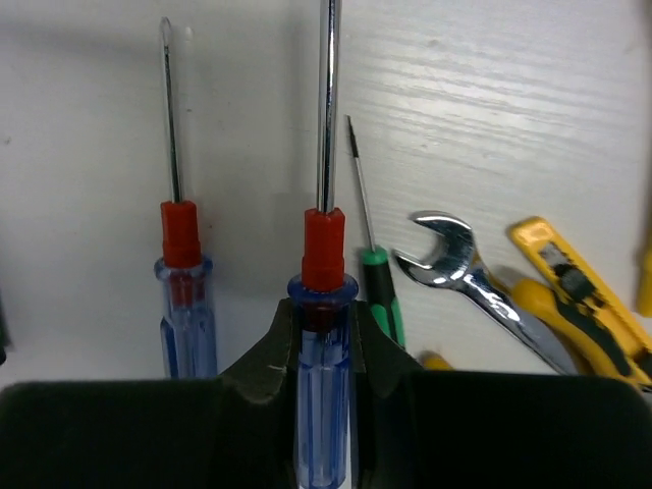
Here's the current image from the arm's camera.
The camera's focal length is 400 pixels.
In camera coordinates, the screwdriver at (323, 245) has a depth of 0.123 meters.
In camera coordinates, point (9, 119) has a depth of 0.137 meters.
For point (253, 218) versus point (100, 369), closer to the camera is point (253, 218).
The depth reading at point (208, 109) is 0.136 meters.
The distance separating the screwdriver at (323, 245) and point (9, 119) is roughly 0.118 meters.
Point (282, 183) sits 0.144 meters from the camera.
